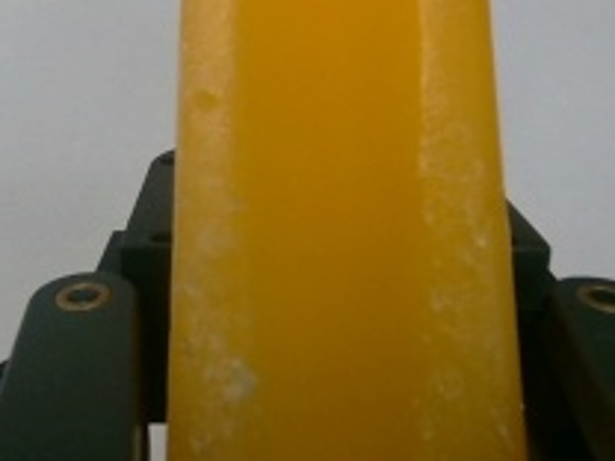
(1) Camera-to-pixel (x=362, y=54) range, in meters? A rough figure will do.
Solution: 0.07
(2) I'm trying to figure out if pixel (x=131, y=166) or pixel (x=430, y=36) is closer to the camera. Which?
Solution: pixel (x=430, y=36)
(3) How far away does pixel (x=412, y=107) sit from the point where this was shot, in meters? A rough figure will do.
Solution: 0.07
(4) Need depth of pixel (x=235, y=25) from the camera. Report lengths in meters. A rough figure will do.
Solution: 0.08
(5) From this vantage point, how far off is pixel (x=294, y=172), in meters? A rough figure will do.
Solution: 0.07
